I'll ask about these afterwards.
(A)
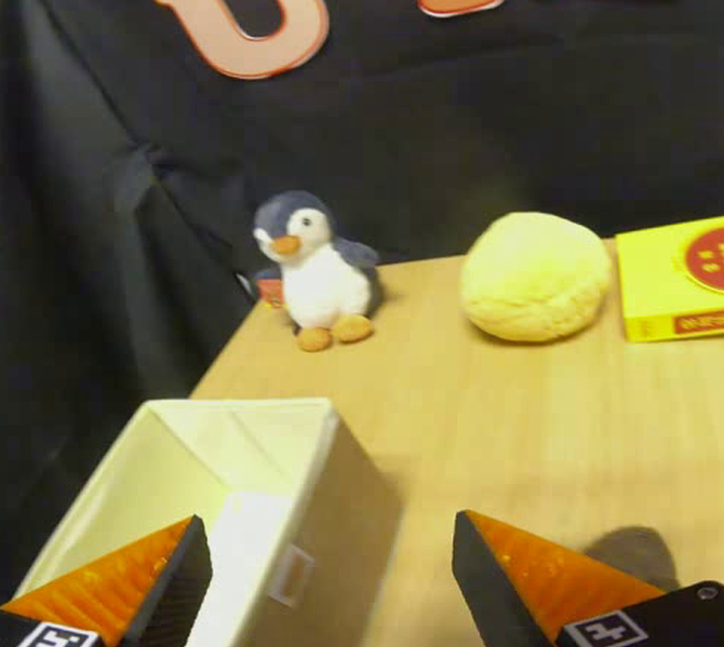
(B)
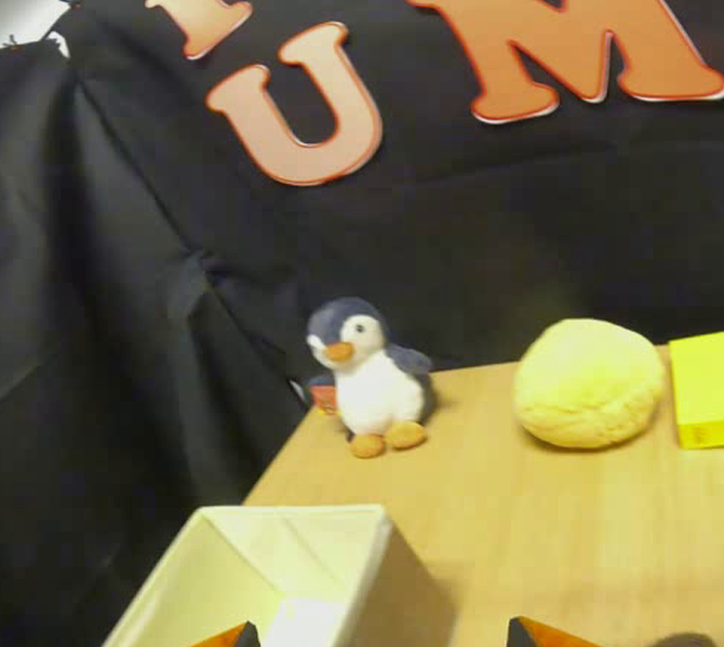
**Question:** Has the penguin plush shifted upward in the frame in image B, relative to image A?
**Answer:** no

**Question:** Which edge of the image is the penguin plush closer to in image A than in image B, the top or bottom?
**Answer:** top

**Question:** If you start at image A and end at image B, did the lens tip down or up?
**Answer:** up

